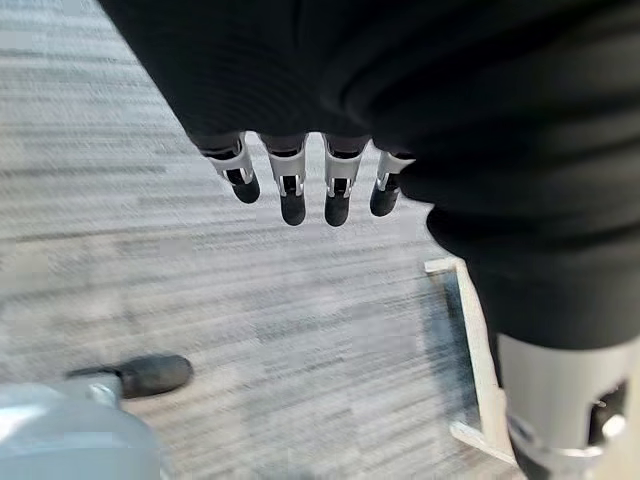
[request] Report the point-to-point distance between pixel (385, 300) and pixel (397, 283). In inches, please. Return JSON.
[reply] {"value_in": 1.9}
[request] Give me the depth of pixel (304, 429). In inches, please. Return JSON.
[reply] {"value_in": 22.2}
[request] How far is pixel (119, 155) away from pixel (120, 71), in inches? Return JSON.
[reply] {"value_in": 5.5}
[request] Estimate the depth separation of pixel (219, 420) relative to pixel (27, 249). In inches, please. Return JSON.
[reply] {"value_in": 3.2}
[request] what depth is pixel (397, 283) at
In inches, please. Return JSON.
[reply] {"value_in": 26.8}
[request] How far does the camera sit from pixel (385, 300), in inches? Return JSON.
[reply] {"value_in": 26.1}
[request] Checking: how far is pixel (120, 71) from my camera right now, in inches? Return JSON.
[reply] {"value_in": 19.5}
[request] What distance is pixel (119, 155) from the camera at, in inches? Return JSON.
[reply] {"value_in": 19.0}
